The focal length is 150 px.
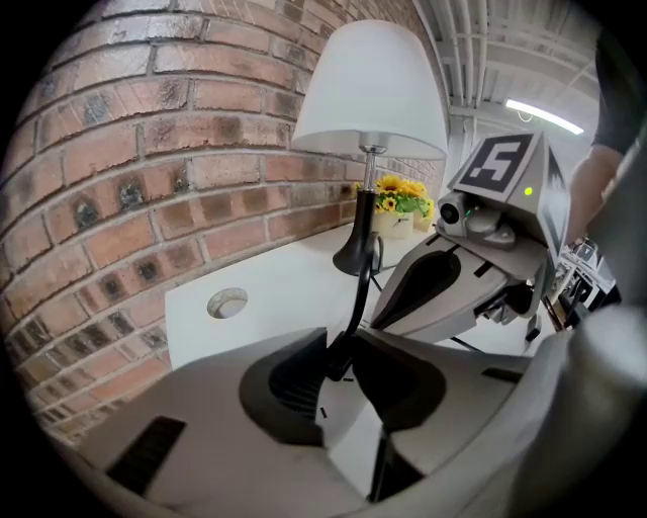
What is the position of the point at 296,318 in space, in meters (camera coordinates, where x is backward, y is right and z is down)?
(-0.173, -0.046, 0.079)

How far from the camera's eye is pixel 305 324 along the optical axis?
166 millimetres

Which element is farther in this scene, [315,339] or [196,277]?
[196,277]

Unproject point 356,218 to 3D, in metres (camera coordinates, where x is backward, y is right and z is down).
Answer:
(-0.249, 0.036, -0.058)

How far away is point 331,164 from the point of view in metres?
0.35

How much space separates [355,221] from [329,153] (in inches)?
8.33

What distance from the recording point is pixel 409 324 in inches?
3.67

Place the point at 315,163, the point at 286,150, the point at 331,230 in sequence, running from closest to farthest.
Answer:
the point at 286,150
the point at 315,163
the point at 331,230

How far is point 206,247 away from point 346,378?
27.1 centimetres

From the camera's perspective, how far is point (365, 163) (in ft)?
1.50

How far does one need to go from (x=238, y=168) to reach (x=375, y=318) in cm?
28.2

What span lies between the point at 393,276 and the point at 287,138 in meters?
0.30

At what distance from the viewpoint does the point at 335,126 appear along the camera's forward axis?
10.9cm

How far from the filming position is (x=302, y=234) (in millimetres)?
369

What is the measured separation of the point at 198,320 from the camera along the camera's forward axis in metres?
0.14

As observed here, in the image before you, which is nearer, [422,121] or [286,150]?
[422,121]

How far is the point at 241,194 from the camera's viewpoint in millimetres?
225
